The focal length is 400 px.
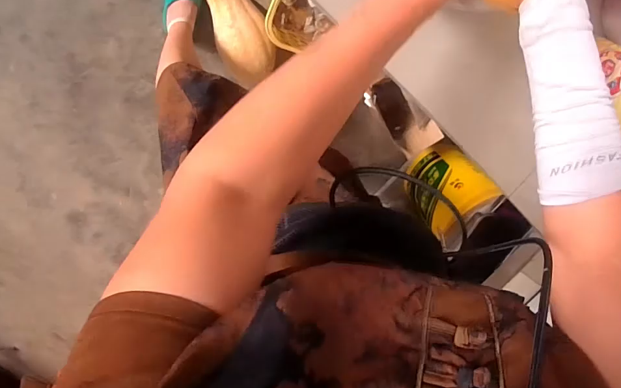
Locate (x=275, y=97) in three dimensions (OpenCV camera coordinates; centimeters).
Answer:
(-2.6, -6.8, 28.0)

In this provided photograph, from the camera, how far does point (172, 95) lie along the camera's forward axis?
2.234 feet

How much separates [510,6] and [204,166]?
299 mm

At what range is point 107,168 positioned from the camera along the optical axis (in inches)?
46.02

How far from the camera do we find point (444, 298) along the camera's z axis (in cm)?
25.4

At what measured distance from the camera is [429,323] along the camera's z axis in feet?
0.774

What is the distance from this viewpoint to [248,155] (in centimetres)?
27.2

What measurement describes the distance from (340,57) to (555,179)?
0.198 metres

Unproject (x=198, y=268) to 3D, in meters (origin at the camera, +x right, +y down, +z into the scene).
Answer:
(-0.065, 0.044, 0.225)

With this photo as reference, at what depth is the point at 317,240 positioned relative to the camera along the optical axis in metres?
0.439

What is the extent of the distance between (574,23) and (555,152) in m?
0.108

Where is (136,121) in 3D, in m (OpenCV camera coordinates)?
(-0.528, -0.199, 1.114)

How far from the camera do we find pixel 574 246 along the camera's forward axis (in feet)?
0.859

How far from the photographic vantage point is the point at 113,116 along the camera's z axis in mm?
1099

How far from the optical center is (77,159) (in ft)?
3.787
